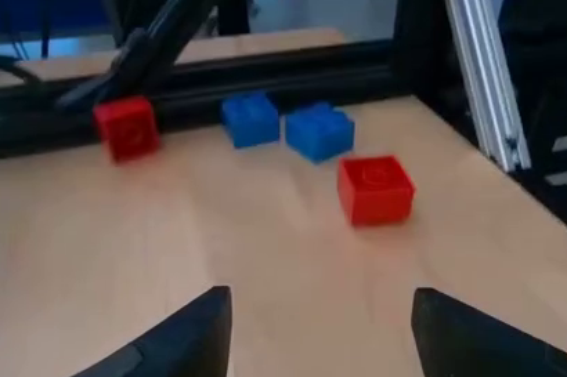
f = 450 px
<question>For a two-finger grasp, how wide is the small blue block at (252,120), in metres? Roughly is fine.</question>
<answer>Looks like 0.03 metres.</answer>
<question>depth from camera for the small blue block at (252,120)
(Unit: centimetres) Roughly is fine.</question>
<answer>About 29 centimetres from the camera.</answer>
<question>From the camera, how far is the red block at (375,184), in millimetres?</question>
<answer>Around 226 millimetres.</answer>
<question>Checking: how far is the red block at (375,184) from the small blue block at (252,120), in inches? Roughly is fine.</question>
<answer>Straight line: 4 inches.</answer>
